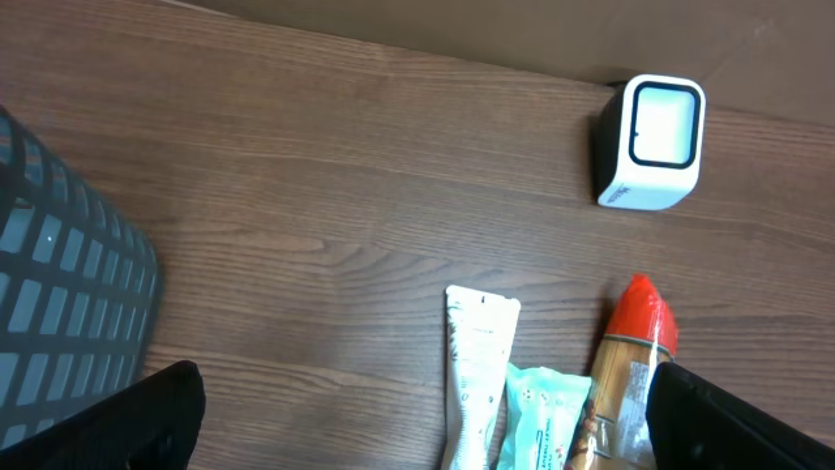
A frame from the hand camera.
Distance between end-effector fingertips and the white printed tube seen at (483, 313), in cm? 33.2 cm.
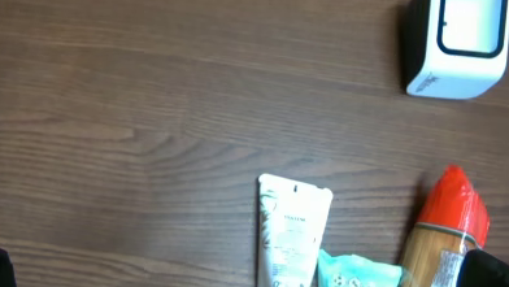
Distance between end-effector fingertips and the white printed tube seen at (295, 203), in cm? 32.8 cm.
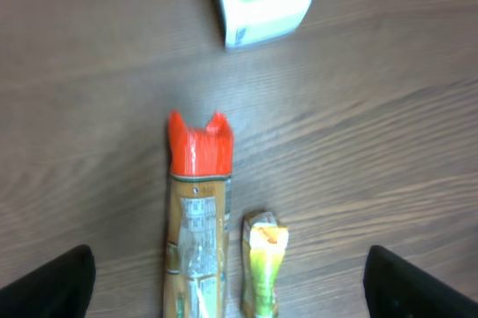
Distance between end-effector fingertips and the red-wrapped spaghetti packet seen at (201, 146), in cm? 20.0 cm.
